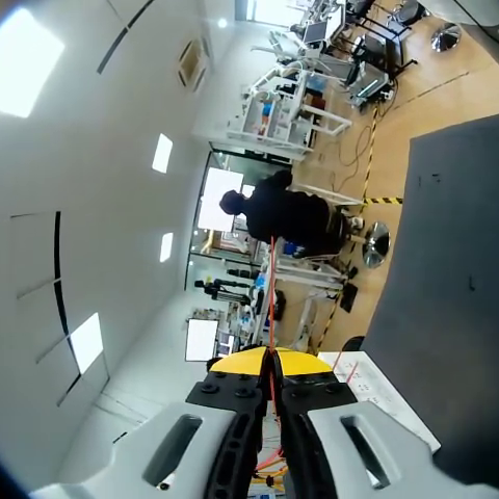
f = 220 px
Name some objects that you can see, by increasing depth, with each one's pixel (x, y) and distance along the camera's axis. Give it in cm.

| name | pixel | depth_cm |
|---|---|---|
| white printed paper sheet | [367, 382] | 30.1 |
| black office chair | [330, 243] | 147.4 |
| round metal stool | [375, 248] | 158.7 |
| white monitor screen | [211, 216] | 207.5 |
| white monitor screen | [201, 333] | 233.1 |
| black tripod | [216, 289] | 395.7 |

